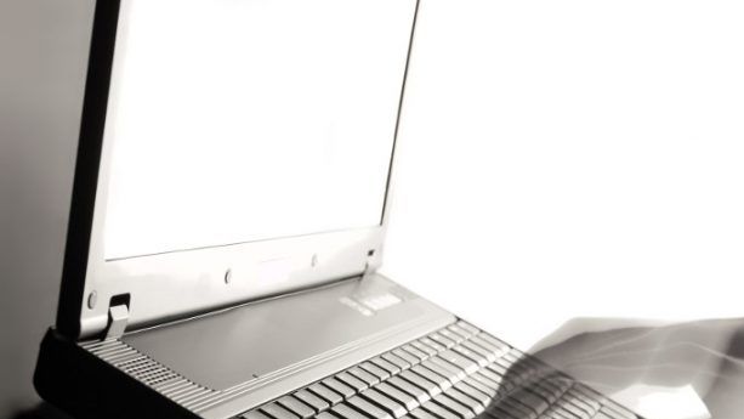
Q1. From this vantage point, how far off is the speaker grille near (149, 372) (inches)? Format: JSON
A1. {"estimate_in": 17.0}

